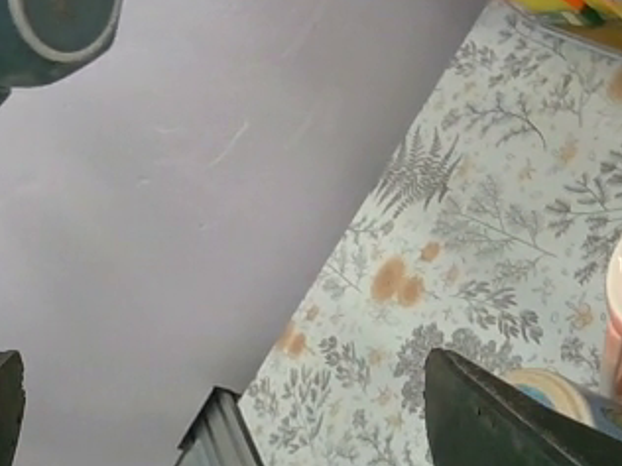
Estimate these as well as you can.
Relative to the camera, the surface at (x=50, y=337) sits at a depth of 82.3cm.
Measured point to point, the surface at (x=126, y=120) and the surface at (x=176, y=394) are 33.0cm apart.
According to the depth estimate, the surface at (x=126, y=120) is 77.0cm from the camera.
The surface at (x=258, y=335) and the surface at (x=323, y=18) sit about 36.0cm from each other.
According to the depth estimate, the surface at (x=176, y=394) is 89.7cm from the camera.
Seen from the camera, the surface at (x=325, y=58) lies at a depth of 81.3cm.
